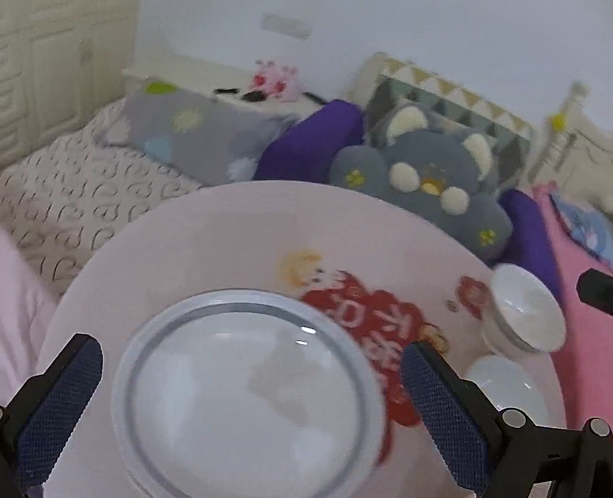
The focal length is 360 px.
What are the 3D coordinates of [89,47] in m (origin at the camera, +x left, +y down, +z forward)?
(1.053, -1.024, 1.394)

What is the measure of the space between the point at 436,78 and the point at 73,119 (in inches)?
68.37

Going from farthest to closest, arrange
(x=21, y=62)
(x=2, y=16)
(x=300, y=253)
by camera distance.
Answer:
(x=21, y=62)
(x=2, y=16)
(x=300, y=253)

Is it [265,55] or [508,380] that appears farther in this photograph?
[265,55]

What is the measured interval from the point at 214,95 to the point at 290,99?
1.124 ft

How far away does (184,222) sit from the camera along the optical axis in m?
0.47

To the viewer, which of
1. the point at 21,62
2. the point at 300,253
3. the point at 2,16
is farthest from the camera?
the point at 21,62

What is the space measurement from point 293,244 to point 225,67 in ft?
4.77

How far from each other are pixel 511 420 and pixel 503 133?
4.632 ft

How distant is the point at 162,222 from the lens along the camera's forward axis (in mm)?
458

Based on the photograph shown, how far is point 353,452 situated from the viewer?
11.22 inches

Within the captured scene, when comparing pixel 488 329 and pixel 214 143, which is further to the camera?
pixel 214 143

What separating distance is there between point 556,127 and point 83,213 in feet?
6.04

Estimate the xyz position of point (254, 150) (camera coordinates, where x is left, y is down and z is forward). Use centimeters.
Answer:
(17.3, -33.8, 121.3)

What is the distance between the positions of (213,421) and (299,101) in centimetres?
150.8

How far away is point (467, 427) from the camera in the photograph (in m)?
0.07

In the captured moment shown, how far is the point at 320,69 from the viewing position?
58.09 inches

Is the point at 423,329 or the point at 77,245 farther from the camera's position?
the point at 77,245

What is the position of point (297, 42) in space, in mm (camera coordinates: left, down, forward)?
(13, -905, 1430)

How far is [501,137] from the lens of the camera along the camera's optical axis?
3.956 ft

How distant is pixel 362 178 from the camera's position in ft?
3.54

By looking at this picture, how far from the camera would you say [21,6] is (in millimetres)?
917

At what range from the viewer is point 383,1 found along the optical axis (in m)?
1.21
